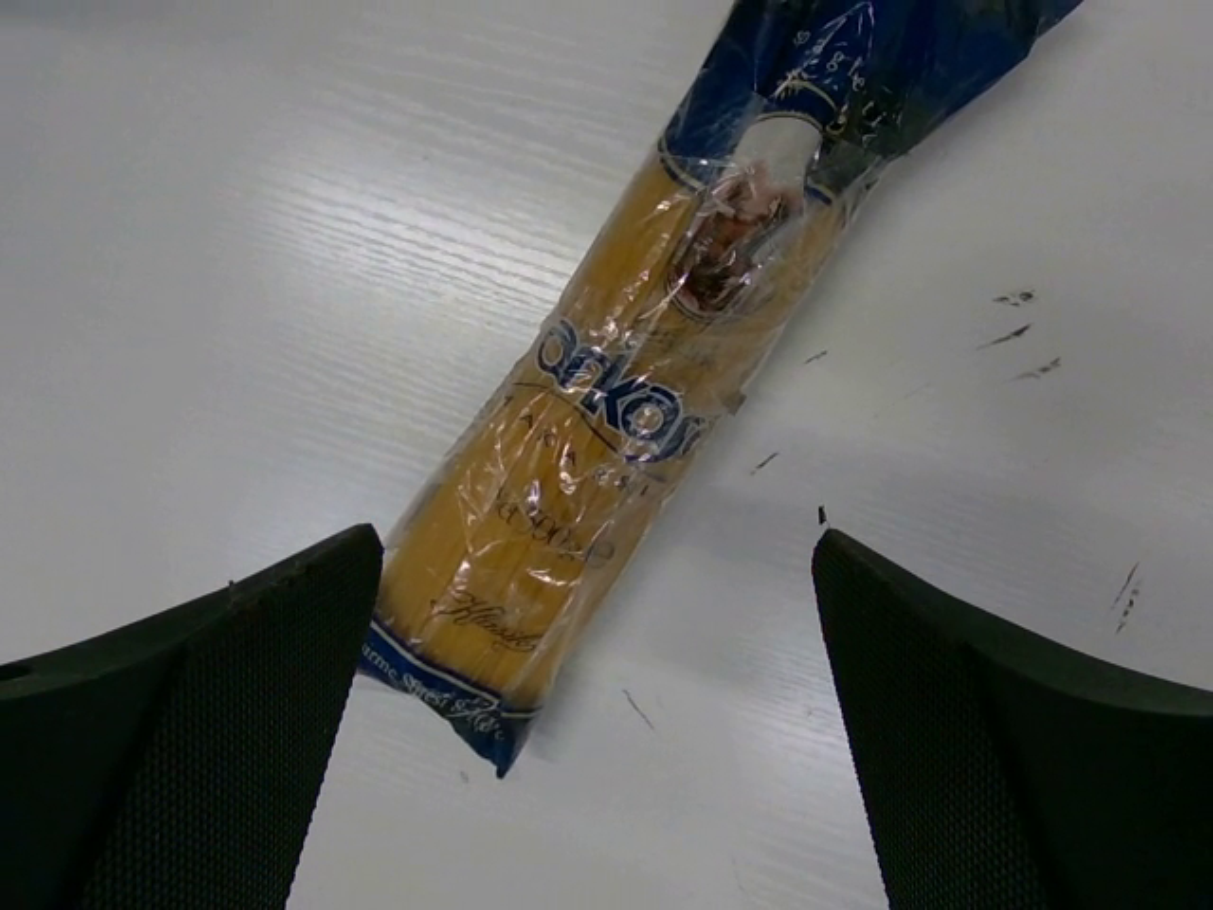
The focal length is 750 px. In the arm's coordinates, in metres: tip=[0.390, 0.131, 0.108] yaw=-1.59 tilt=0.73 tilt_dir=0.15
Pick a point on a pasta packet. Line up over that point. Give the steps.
Pasta packet: at (815, 93)
Spot straight below the gripper: (639, 483)
Error right in the image ≈ 0.044 m
Error up in the image ≈ 0.101 m
Image right, in the arm's axes = (cos(yaw), sin(yaw)) = (cos(-1.59), sin(-1.59)) = (-0.019, -1.000)
Image up, in the arm's axes = (-sin(yaw), cos(yaw)) = (1.000, -0.019)
Move = error right × image right + error up × image up = 0.044 × (-0.019, -1.000) + 0.101 × (1.000, -0.019) = (0.100, -0.046) m
New position = tip + move = (0.390, 0.131) + (0.100, -0.046) = (0.490, 0.085) m
Distance to move = √(0.100² + (-0.046)²) = 0.110 m
Lined up before the move (within 0.02 m)? 0.110 ≥ 0.02, so no
